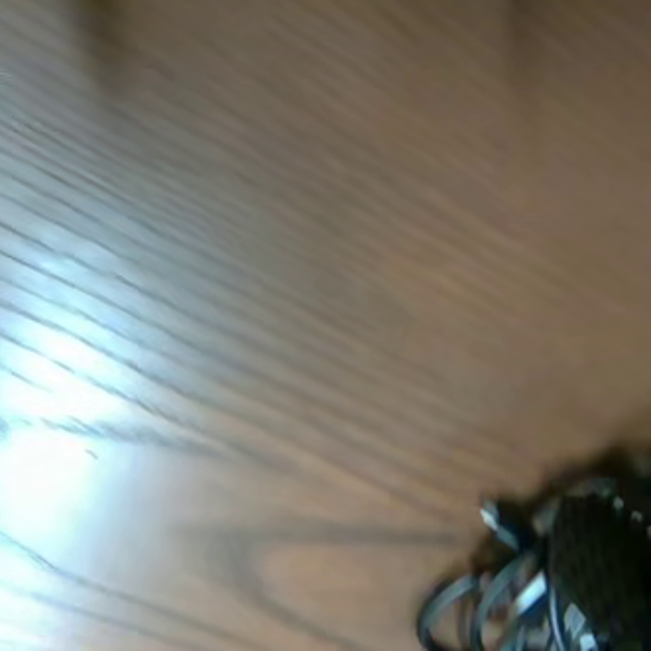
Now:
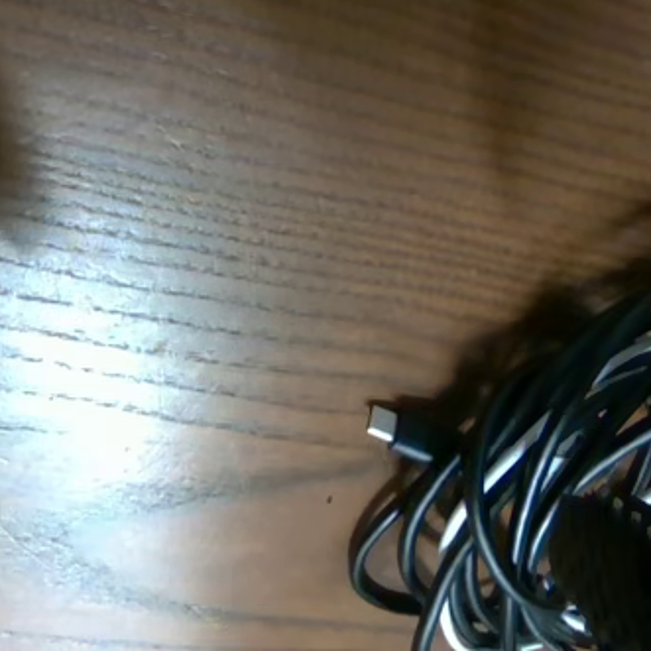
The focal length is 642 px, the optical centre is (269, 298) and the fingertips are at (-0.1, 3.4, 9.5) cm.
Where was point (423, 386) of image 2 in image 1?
[518, 491]
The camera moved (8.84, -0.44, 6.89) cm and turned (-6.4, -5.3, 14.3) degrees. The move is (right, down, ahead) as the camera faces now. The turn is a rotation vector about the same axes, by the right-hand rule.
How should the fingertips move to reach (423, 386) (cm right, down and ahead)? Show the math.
In image 1: (518, 491)
Lens distortion: small
With the camera's turn undone = (518, 491) rotated by (6.4, 5.3, -14.3) degrees = (615, 347)
Parallax in x = 615 - 423 = 192 px
Pixels from centre = 615 - 269 = 346 px
Depth = (focal length × move right - pixels from centre × move ahead) / parallax = (642 × 8.84 - 346 × 6.89) / 192 = (5675.28 - 2383.94) / 192 = 3291.34 / 192 = 17.1 cm
Right of the camera = (x - centre x) × depth / focal length = (423 - 269) × 17.1 / 642 = 4.1 cm
Down from the camera = (y - centre y) × depth / focal length = (386 - 298) × 17.1 / 642 = 2.3 cm
Offset = (right, down, depth) - fingertips = (4.1, 2.3, 17.1) - (-0.1, 3.4, 9.5) = (4.2, -1.1, 7.6) cm
Would closing now pinch that exact spot? no
